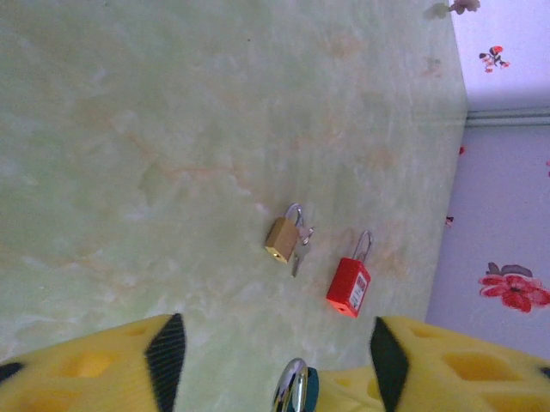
Check whether the distance from the camera to the point at column 312, row 124 exceeds 30 in.
A) No B) Yes
A
Please determine how far apart the point at column 345, row 118 and the point at column 43, row 114 are.
A) 9.4 in B) 5.4 in
A
If I'm looking through this camera, how far away is the point at column 460, row 34?
A) 15.8 in B) 22.9 in
B
Depth comparison between the point at column 345, row 118 and the point at column 21, row 221: which is farther?
A) the point at column 21, row 221 B) the point at column 345, row 118
B
